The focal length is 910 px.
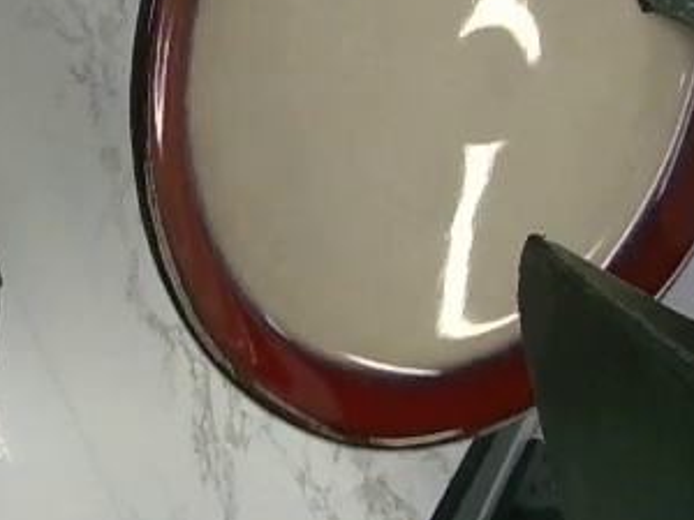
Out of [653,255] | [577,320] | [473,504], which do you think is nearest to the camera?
[577,320]

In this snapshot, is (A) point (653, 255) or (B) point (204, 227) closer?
(B) point (204, 227)

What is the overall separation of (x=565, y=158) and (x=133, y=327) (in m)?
0.21

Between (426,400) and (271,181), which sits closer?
(271,181)

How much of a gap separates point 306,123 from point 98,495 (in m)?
0.22

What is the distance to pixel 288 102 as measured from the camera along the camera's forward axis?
0.20 metres

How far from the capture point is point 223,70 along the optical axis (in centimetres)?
18.5

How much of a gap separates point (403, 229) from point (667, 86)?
4.00 inches

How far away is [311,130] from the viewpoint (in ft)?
0.68

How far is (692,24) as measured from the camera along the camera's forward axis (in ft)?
0.85

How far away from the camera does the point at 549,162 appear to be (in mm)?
261

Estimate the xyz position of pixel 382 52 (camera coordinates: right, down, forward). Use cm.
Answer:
(0.8, -5.0, 21.4)

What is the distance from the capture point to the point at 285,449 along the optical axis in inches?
18.51

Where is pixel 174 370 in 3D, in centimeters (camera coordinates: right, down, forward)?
(-7.8, 4.9, 41.2)

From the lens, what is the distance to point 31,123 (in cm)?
36.7

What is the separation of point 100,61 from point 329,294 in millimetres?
238

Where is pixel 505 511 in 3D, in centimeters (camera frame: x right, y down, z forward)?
(10.4, 16.6, 64.2)

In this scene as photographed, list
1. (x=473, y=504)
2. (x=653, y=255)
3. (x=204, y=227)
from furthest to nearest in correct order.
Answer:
(x=473, y=504) > (x=653, y=255) > (x=204, y=227)

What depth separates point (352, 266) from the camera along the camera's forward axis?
0.23 meters

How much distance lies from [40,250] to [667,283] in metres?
0.23

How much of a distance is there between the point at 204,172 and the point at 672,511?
0.12m

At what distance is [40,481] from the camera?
33.8 centimetres
